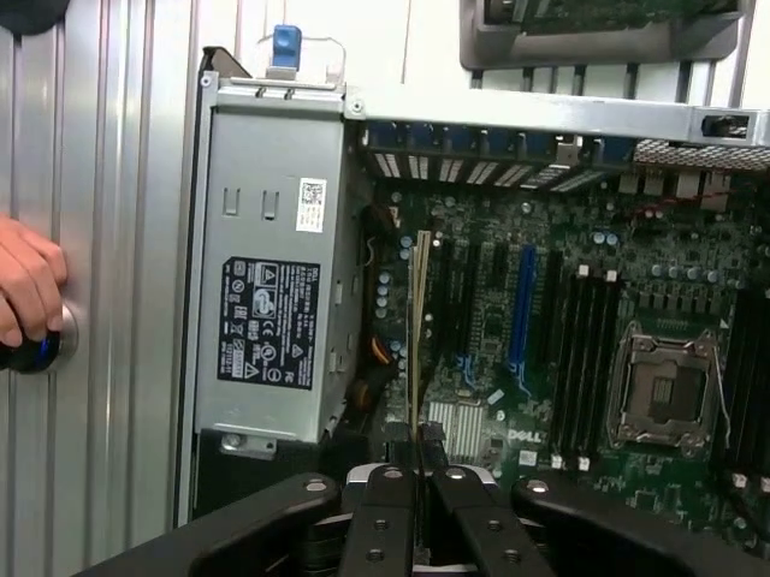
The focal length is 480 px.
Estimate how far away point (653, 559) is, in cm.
7.9
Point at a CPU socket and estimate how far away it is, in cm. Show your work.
Position in the image: (664, 384)
Opposite edges: (610, 383), (715, 395)
Size in the image = √((715 - 610)² + (395 - 383)²) = 106 px
True size ≈ 8.0 cm
Depth = focal length × true size / size in the image = 480 × 8.0 / 106 = 36.2 cm
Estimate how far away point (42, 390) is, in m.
0.434
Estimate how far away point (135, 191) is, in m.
0.410
